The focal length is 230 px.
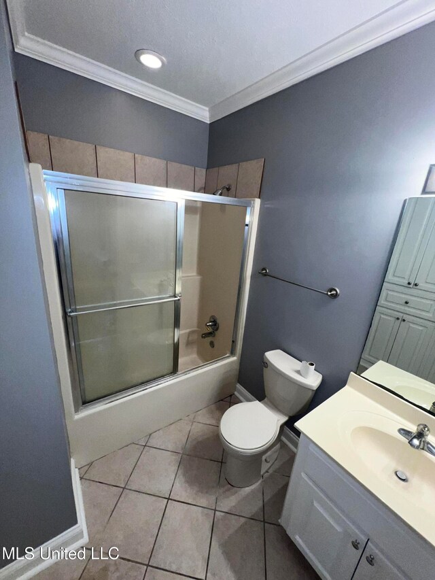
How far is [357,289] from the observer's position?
3.94ft

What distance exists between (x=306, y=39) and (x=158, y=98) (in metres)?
1.02

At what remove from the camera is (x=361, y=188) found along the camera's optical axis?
114cm

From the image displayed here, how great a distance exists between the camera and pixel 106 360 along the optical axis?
154cm

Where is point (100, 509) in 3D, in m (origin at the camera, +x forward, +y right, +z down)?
(1.25, -0.63, 1.18)

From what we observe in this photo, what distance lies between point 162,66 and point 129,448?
2.39 meters

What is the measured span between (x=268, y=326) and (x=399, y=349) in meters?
0.80

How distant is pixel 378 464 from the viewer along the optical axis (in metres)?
0.93

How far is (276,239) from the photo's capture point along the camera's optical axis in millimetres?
1586

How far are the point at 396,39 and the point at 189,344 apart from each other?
96.1 inches

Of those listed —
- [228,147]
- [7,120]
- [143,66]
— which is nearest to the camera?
[7,120]

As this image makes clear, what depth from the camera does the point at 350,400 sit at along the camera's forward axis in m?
1.13

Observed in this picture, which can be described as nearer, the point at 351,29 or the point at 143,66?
the point at 351,29

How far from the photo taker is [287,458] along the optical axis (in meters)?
1.61

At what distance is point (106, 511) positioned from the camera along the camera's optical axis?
4.09 feet

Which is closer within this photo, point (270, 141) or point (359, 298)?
point (359, 298)

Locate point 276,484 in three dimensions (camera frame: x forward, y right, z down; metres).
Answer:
(1.45, 0.37, 1.21)

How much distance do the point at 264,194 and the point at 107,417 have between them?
1788mm

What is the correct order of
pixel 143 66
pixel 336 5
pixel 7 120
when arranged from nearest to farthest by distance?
pixel 7 120 → pixel 336 5 → pixel 143 66

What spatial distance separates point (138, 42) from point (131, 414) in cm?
211

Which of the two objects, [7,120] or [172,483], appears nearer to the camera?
[7,120]

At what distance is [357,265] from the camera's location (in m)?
1.19

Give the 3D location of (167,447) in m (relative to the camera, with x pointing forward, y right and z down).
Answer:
(1.61, -0.35, 1.08)
